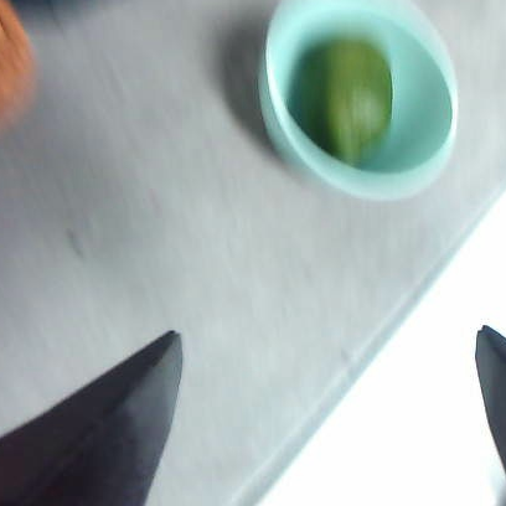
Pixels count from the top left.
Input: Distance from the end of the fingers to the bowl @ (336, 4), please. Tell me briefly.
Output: 24.9 cm, roughly.
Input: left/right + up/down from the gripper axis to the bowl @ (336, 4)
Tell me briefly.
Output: Shift 0.3 cm right and 6.8 cm up.
